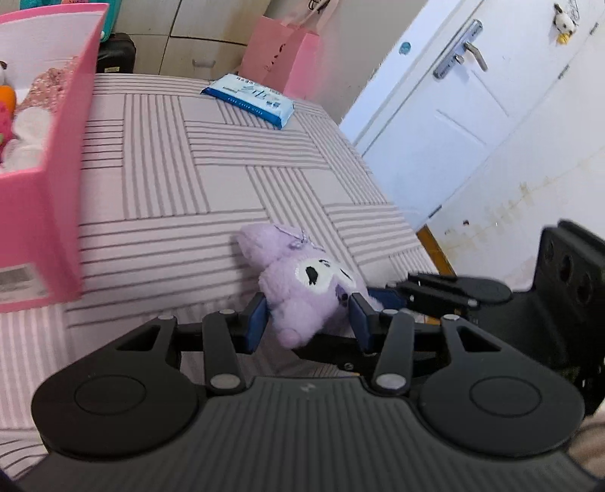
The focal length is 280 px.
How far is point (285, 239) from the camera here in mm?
180

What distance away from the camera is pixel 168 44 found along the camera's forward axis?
780 mm

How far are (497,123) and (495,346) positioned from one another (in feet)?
4.170

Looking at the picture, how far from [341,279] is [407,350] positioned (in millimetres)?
86

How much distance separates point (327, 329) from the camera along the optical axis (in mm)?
146

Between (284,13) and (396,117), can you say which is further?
(284,13)

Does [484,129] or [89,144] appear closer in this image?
[89,144]

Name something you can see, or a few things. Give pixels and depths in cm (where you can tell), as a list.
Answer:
- blue wipes pack (252, 98): 34.8 cm
- purple plush toy (303, 288): 14.4 cm
- white door (473, 98): 75.9 cm
- bed (227, 170): 27.0 cm
- pink box (42, 167)

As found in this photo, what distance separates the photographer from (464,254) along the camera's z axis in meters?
1.411

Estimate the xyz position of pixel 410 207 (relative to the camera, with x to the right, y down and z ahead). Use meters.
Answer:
(0.504, -0.127, 1.299)

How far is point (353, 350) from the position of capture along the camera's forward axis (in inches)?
5.43

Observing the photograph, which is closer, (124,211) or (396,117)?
(124,211)

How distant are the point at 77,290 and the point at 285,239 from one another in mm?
139

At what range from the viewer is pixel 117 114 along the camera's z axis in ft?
0.784

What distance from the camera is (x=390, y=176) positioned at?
98.9 centimetres

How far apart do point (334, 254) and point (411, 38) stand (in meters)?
0.578

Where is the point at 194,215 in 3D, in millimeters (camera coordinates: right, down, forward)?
(-92, -14, 220)

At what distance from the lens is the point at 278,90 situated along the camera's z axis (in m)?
0.746
